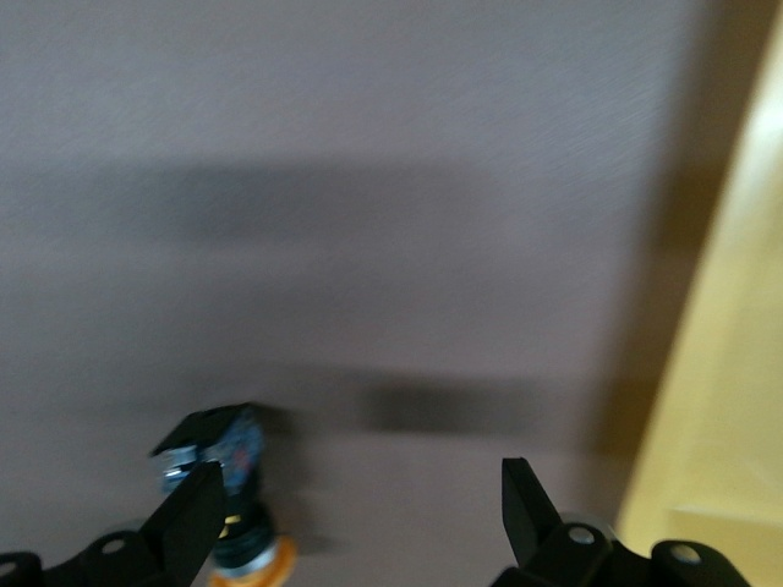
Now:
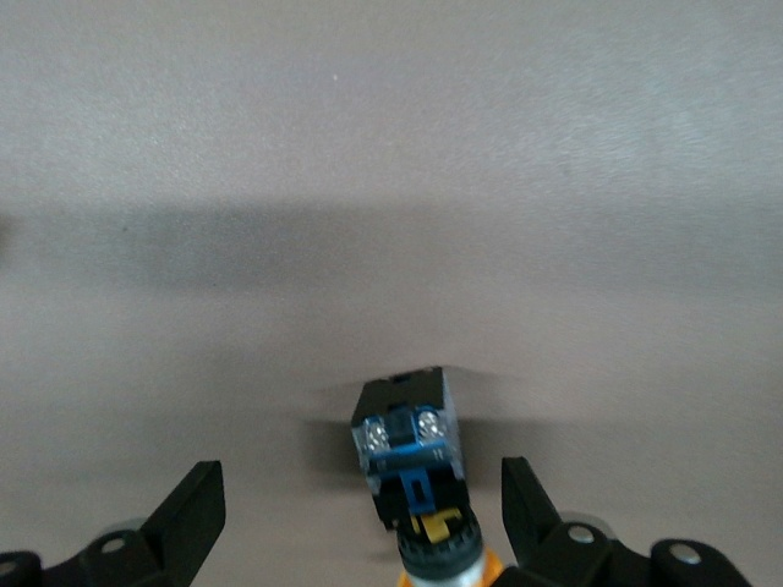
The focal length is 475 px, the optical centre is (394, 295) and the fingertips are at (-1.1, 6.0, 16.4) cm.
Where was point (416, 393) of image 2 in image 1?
[208, 429]
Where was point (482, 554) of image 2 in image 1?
[272, 544]
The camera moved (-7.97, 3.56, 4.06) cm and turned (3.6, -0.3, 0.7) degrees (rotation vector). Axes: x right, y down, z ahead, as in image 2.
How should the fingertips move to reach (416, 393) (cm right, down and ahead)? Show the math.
In image 1: (208, 429)
Lens distortion: small
Corrected for the turn = (208, 429) rotated by (-3.6, 0.3, -0.7) degrees = (209, 464)
Disparity in x = 209 − 416 = -207 px
Pixels from centre = 209 − 394 = -185 px
Depth = (focal length × move right − pixels from centre × move ahead) / disparity = (475 × (-7.97) − (-185) × 4.06) / (-207) = (-3785.75 − (-751.1)) / (-207) = -3034.65 / (-207) = 14.7 cm
Right of the camera = (x − centre x) × depth / focal length = (416 − 394) × 14.7 / 475 = 0.7 cm
Down from the camera = (y − centre y) × depth / focal length = (393 − 295) × 14.7 / 475 = 3.0 cm
Offset = (right, down, depth) − fingertips = (0.7, 3.0, 14.7) − (-1.1, 6.0, 16.4) = (1.8, -3.0, -1.7) cm
Would the fingertips close on that exact spot? no
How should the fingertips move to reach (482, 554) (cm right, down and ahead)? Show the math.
In image 1: (272, 544)
Lens distortion: small
Corrected for the turn = (272, 544) rotated by (-3.6, 0.3, -0.7) degrees = (274, 585)
Disparity in x = 274 − 482 = -208 px
Pixels from centre = 274 − 394 = -120 px
Depth = (focal length × move right − pixels from centre × move ahead) / disparity = (475 × (-7.97) − (-120) × 4.06) / (-208) = (-3785.75 − (-487.2)) / (-208) = -3298.55 / (-208) = 15.9 cm
Right of the camera = (x − centre x) × depth / focal length = (482 − 394) × 15.9 / 475 = 2.9 cm
Down from the camera = (y − centre y) × depth / focal length = (554 − 295) × 15.9 / 475 = 8.7 cm
Offset = (right, down, depth) − fingertips = (2.9, 8.7, 15.9) − (-1.1, 6.0, 16.4) = (4.0, 2.7, -0.5) cm
Would the fingertips close on that exact spot? no
